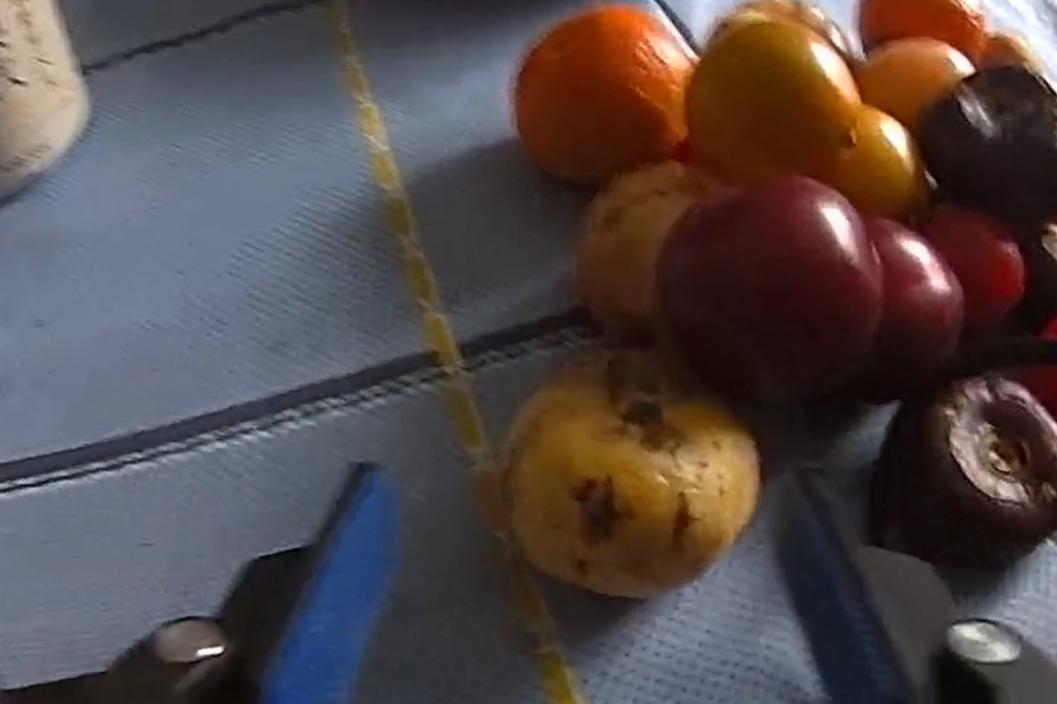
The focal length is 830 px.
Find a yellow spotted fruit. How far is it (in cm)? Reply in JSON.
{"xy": [633, 491], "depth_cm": 12.2}
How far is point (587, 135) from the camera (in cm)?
19.7
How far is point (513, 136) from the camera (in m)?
0.231
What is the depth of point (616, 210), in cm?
17.5
